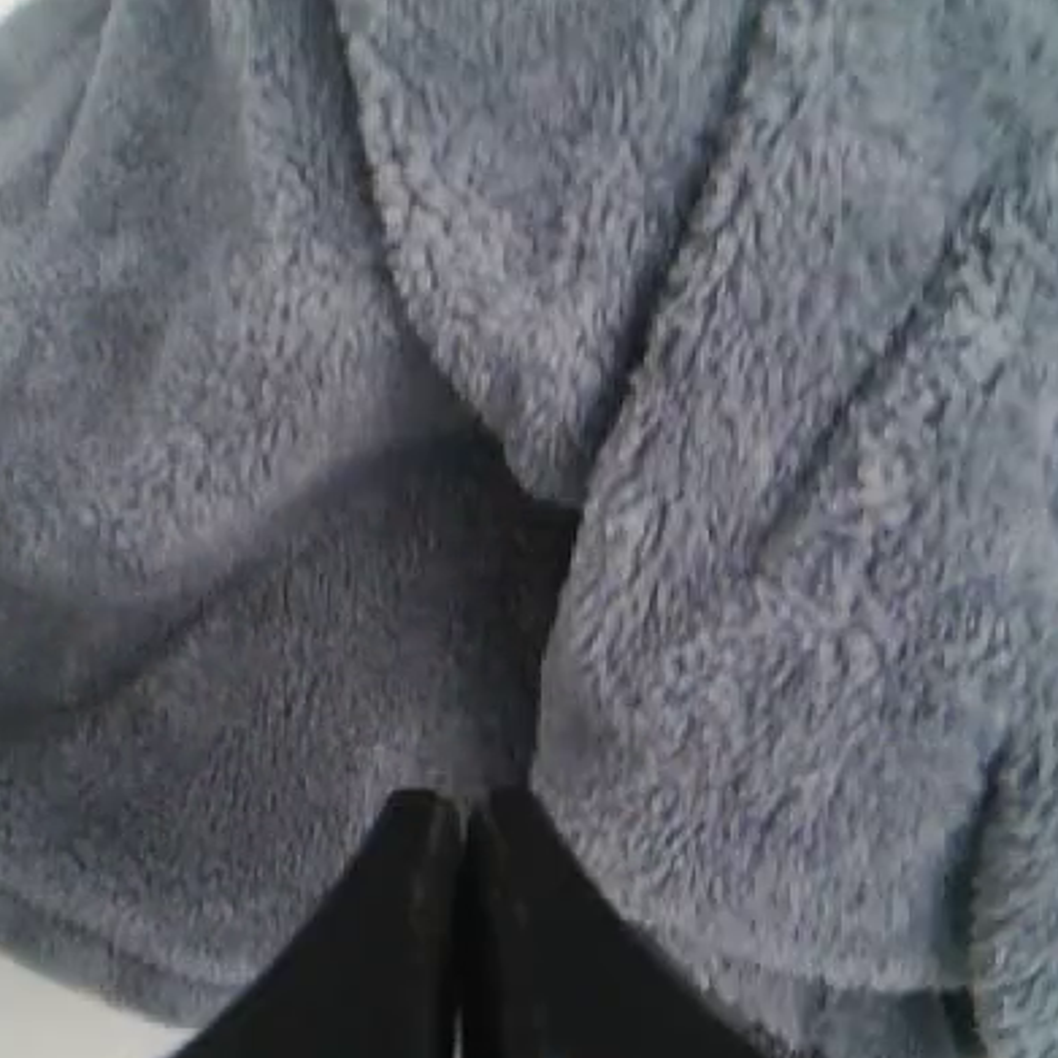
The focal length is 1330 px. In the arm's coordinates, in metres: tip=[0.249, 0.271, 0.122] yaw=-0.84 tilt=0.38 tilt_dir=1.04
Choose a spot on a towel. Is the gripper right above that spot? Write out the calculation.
Towel: at (664, 477)
Spot straight below the gripper: (517, 792)
Error right in the picture ≈ 0.020 m
Error up in the picture ≈ 0.048 m
Picture right, in the arm's axes = (cos(yaw), sin(yaw)) = (cos(-0.84), sin(-0.84)) = (0.667, -0.745)
Picture up, in the arm's axes = (-sin(yaw), cos(yaw)) = (0.745, 0.667)
Move = error right × picture right + error up × picture up = 0.020 × (0.667, -0.745) + 0.048 × (0.745, 0.667) = (0.049, 0.017) m
Target = tip + move = (0.249, 0.271) + (0.049, 0.017) = (0.298, 0.288) m
Length of the move = √(0.049² + 0.017²) = 0.052 m
Lined up (within 0.02 m)? 0.052 ≥ 0.02, so no
